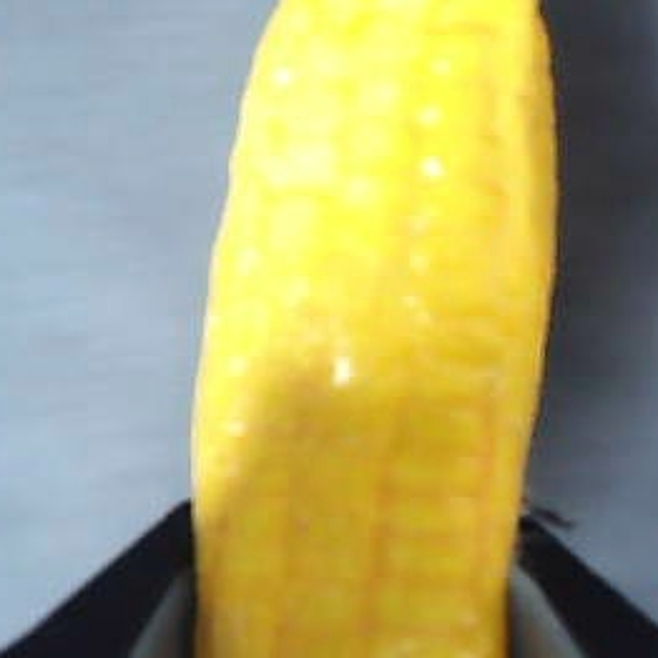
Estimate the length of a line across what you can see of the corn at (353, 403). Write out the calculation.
Physical size ~ 3.2 cm
Edge pixels: (196, 394), (534, 415)
Size in pixels = sqrt((534 - 196)**2 + (415 - 394)**2) = 339 px
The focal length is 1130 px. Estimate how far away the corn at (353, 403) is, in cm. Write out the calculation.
Distance = focal length * physical size / size in pixels = 1130 * 3.2 / 339 = 10.7 cm
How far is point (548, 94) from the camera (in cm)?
11.0
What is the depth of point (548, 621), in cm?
10.2
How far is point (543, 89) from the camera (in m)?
0.11
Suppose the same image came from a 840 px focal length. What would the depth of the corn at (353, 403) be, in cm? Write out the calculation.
Distance = focal length * physical size / size in pixels = 840 * 3.2 / 339 = 7.9 cm
